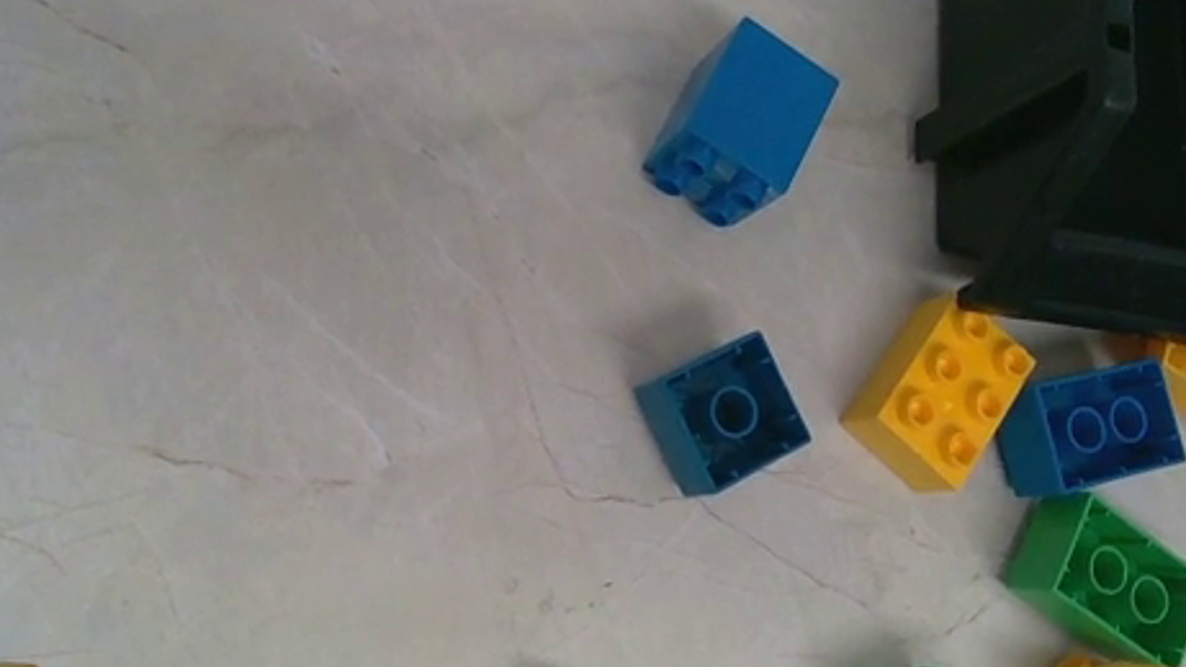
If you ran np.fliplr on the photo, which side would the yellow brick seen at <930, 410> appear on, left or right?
Left

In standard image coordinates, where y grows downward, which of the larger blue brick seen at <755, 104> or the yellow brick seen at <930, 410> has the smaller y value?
The larger blue brick

